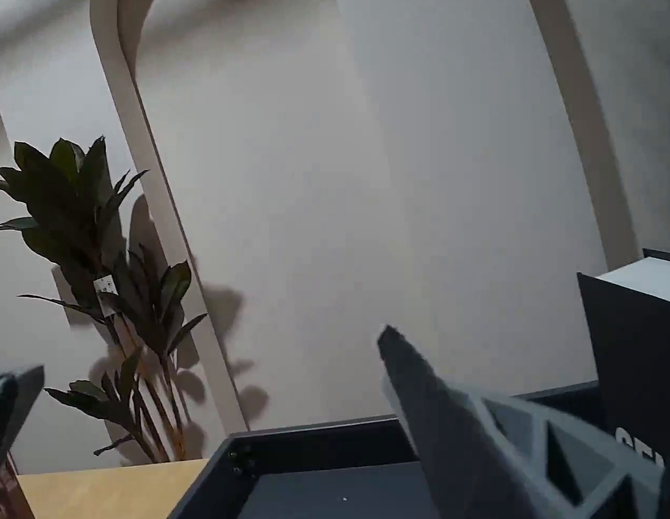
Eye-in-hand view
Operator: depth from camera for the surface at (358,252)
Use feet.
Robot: Roughly 5.9 ft.
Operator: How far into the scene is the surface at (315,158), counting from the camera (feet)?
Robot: It's about 5.8 ft away.
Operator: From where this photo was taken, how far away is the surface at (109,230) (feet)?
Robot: Estimated at 5.5 ft.
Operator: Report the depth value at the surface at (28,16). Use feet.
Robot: Approximately 5.2 ft.
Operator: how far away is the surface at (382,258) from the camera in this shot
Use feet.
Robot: Depth: 5.9 ft.
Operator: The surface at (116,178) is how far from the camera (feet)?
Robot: 5.5 ft or so.
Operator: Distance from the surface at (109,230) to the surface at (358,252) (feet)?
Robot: About 2.8 ft.
